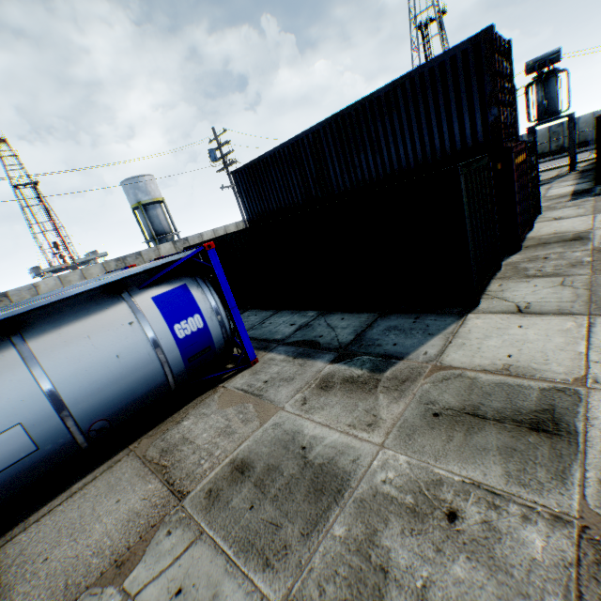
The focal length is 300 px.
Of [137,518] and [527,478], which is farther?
[137,518]

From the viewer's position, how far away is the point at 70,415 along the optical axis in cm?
476

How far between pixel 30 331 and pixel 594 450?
294 inches

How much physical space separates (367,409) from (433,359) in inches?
64.4

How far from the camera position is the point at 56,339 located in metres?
4.77

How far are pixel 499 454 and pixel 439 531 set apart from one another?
1.13 meters

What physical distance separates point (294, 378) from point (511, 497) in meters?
3.87

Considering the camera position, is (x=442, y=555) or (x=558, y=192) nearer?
(x=442, y=555)

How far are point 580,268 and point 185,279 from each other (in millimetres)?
8894

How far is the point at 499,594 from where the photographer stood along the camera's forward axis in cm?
230

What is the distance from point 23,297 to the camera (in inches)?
661

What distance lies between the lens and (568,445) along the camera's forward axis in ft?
10.5

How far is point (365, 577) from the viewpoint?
2.65 meters

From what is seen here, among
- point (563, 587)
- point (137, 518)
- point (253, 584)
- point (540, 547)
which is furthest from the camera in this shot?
point (137, 518)

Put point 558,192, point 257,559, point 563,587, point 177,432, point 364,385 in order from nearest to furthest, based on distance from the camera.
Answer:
1. point 563,587
2. point 257,559
3. point 364,385
4. point 177,432
5. point 558,192

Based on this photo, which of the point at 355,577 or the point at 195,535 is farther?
the point at 195,535

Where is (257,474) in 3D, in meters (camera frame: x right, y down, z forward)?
(-0.58, 2.37, 4.08)

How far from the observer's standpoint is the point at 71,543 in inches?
155

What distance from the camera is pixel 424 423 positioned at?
13.3 ft

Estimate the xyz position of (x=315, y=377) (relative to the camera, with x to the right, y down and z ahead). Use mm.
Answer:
(304, 1521, 5898)

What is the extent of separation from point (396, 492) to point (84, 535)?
162 inches

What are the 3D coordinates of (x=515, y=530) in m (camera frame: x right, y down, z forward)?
(1.89, 2.03, 2.65)

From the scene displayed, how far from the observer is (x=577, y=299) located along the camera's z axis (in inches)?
227
